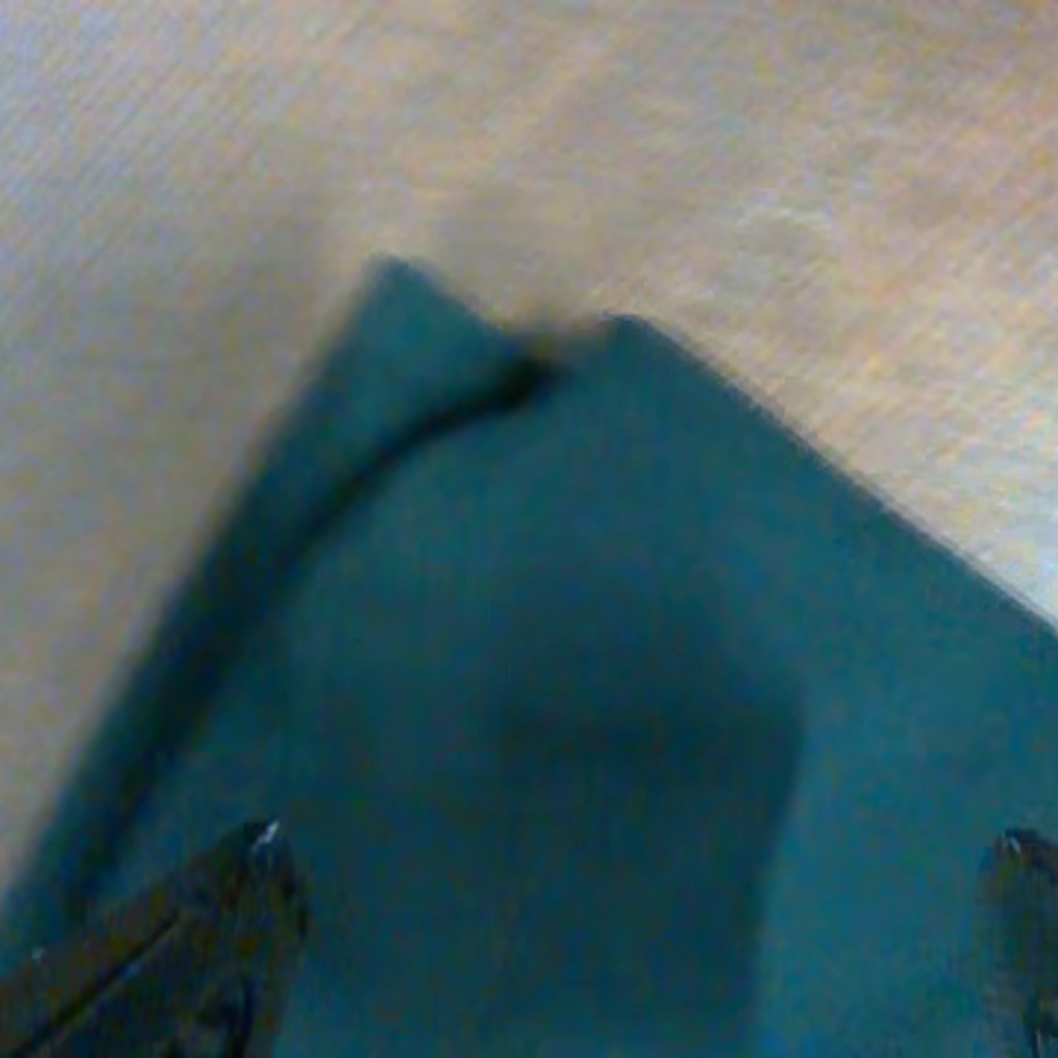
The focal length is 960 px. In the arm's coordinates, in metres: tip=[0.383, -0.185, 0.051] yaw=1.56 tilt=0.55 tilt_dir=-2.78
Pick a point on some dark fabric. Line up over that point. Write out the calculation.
Dark fabric: at (648, 724)
Where the gripper would land: (717, 774)
Offset right in the picture ≈ -0.012 m
Offset up in the picture ≈ 0.007 m
Picture right, in the arm's axes = (cos(yaw), sin(yaw)) = (cos(1.56), sin(1.56)) = (0.011, 1.000)
Picture up, in the arm's axes = (-sin(yaw), cos(yaw)) = (-1.000, 0.011)
Move = offset right × picture right + offset up × picture up = -0.012 × (0.011, 1.000) + 0.007 × (-1.000, 0.011) = (-0.007, -0.012) m
New position = tip + move = (0.383, -0.185) + (-0.007, -0.012) = (0.376, -0.197) m
Length of the move = √((-0.007)² + (-0.012)²) = 0.014 m
Lined up already (within 0.02 m)? 0.014 < 0.02, so yes
